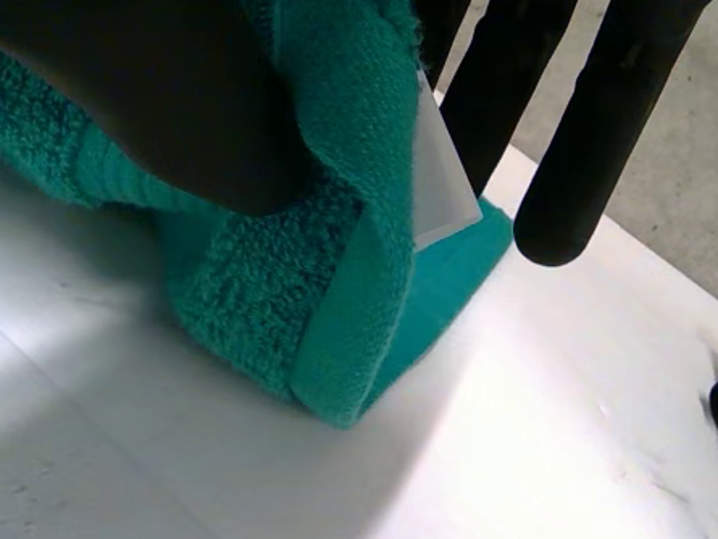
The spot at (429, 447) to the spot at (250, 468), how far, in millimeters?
About 65 mm.
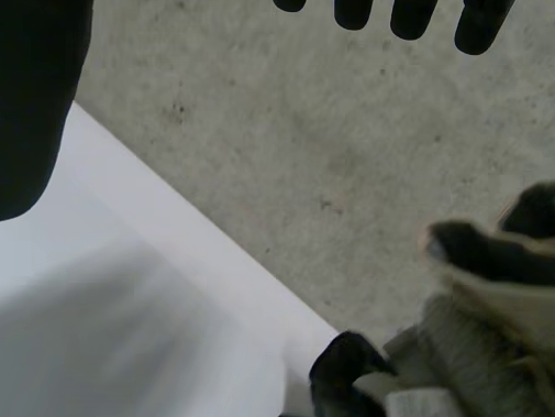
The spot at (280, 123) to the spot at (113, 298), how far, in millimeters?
About 304 mm.
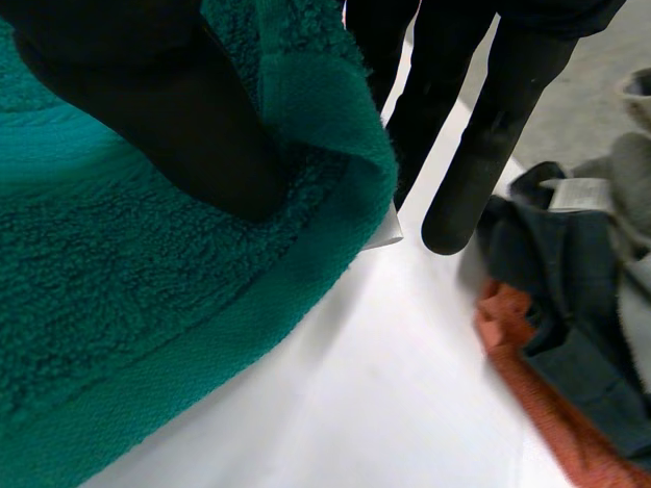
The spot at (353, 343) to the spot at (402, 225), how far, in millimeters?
About 114 mm.
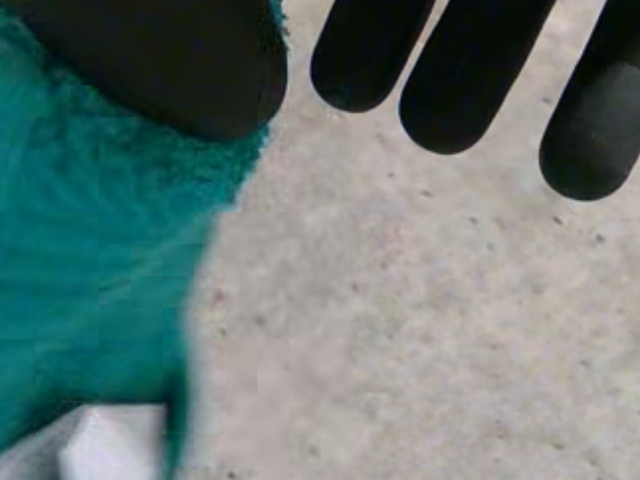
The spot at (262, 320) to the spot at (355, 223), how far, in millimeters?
About 105 mm.
